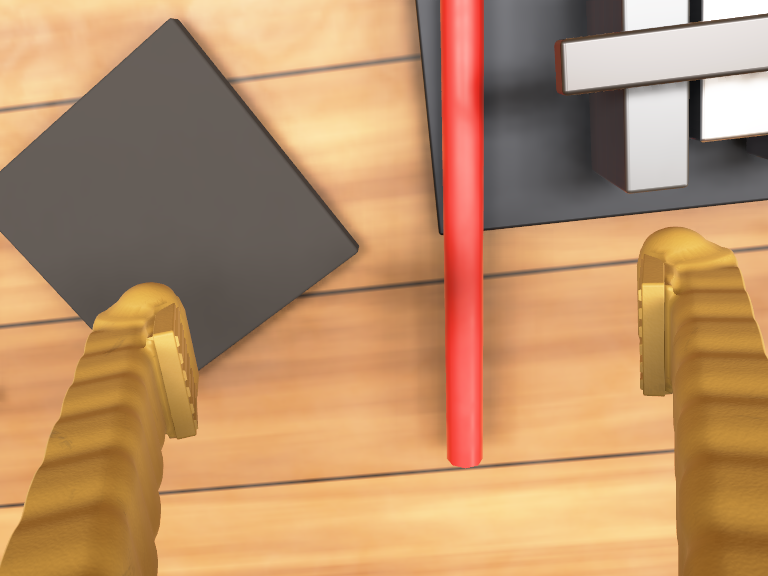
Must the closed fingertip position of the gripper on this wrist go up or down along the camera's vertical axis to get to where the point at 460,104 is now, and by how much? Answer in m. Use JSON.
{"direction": "up", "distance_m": 0.094}

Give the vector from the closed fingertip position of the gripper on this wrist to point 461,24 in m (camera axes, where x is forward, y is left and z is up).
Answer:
(0.091, -0.027, 0.127)

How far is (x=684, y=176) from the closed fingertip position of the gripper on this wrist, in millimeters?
143

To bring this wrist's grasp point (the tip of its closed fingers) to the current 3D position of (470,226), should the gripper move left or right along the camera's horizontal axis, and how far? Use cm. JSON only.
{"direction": "right", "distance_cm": 3.4}

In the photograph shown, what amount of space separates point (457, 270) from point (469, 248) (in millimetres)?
13

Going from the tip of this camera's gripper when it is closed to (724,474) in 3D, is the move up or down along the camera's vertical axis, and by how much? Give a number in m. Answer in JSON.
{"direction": "down", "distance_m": 0.019}

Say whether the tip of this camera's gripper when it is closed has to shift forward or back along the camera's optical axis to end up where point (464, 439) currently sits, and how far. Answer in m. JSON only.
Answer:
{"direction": "forward", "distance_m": 0.155}

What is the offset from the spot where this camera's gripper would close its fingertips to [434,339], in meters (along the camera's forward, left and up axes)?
(0.179, -0.021, -0.021)

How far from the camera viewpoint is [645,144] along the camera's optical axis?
0.294 meters

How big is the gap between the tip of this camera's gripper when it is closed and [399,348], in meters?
0.183

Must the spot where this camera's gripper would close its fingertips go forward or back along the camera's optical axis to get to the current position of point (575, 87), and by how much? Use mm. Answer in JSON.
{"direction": "forward", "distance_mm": 30}

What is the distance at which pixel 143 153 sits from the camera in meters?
0.375

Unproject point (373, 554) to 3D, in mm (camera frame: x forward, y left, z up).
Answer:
(459, 7, -170)

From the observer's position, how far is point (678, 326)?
170 millimetres

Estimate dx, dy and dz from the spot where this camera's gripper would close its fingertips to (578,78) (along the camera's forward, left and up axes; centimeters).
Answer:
(2.9, -6.3, 8.5)

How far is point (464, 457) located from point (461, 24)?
0.222 meters

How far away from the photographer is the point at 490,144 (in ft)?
1.180

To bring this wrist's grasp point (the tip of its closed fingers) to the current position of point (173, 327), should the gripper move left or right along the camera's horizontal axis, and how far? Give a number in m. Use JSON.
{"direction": "left", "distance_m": 0.067}

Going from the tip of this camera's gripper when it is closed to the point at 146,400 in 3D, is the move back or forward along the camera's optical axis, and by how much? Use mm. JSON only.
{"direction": "back", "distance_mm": 63}
